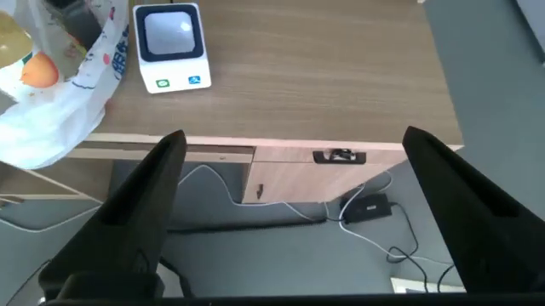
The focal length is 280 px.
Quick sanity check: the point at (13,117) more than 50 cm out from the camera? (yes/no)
No

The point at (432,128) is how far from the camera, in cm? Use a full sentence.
From where the picture was taken, the point at (432,128) is about 44.3 cm away.

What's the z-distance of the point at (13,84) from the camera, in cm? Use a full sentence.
The camera sees the point at (13,84) at a depth of 29.3 cm.

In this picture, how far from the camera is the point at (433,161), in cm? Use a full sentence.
The estimated depth of the point at (433,161) from the camera is 10.4 cm.

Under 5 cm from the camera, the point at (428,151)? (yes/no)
No

